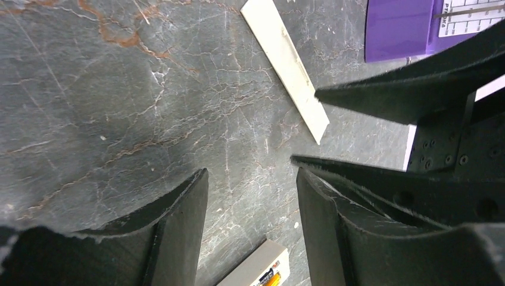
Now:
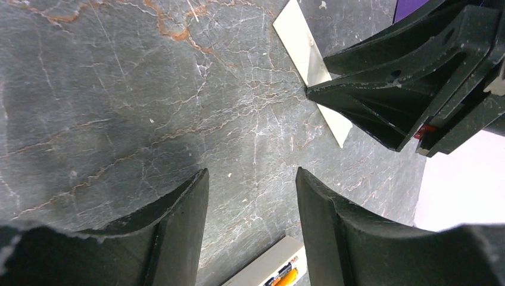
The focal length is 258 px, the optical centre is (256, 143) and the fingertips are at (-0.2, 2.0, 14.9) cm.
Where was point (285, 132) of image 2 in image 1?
[258, 134]
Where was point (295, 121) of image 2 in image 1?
[268, 122]
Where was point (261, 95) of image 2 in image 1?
[229, 98]
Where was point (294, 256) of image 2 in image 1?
[275, 261]
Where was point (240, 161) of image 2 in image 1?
[211, 170]
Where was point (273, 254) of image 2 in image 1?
[254, 261]
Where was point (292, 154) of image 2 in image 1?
[268, 156]
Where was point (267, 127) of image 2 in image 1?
[238, 131]
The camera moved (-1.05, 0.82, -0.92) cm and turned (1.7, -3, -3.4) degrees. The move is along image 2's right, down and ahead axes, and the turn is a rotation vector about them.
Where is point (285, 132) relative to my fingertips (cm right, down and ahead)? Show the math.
Match in image 1: (258, 134)
Lens distortion: small
With the camera's turn undone = (258, 134) rotated by (-1.7, 3, 3.4) degrees = (272, 142)
Parallax in x = 272 − 285 = -13 px
Pixels from centre = 272 − 256 = 16 px
Depth = (focal length × move right − pixels from centre × move ahead) ÷ parallax = (258 × (-1.05) − 16 × (-0.92)) ÷ (-13) = (-270.9 − (-14.72)) ÷ (-13) = -256.18 ÷ (-13) = 19.7 cm
Right of the camera = (x − centre x) × depth ÷ focal length = (285 − 256) × 19.7 ÷ 258 = 2.2 cm
Down from the camera = (y − centre y) × depth ÷ focal length = (132 − 143) × 19.7 ÷ 258 = -0.8 cm
Offset = (right, down, depth) − fingertips = (2.2, -0.8, 19.7) − (-0.2, 2.0, 14.9) = (2.4, -2.8, 4.8) cm
Between the fingers? no
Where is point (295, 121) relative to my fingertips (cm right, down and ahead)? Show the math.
Match in image 1: (268, 122)
Lens distortion: small
With the camera's turn undone = (268, 122) rotated by (-1.7, 3, 3.4) degrees = (283, 131)
Parallax in x = 283 − 295 = -12 px
Pixels from centre = 283 − 256 = 27 px
Depth = (focal length × move right − pixels from centre × move ahead) ÷ parallax = (258 × (-1.05) − 27 × (-0.92)) ÷ (-12) = (-270.9 − (-24.84)) ÷ (-12) = -246.06 ÷ (-12) = 20.5 cm
Right of the camera = (x − centre x) × depth ÷ focal length = (295 − 256) × 20.5 ÷ 258 = 3.1 cm
Down from the camera = (y − centre y) × depth ÷ focal length = (121 − 143) × 20.5 ÷ 258 = -1.7 cm
Offset = (right, down, depth) − fingertips = (3.1, -1.7, 20.5) − (-0.2, 2.0, 14.9) = (3.3, -3.7, 5.6) cm
Between the fingers? no
